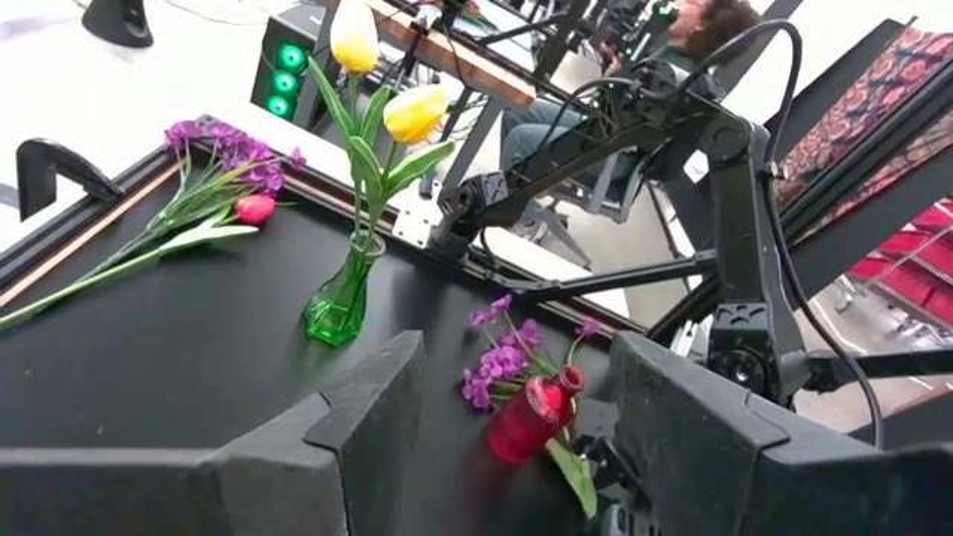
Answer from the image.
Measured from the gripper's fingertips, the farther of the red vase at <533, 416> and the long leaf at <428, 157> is the red vase.
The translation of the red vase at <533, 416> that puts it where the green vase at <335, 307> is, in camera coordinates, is 20 cm left, 11 cm up and 3 cm forward.
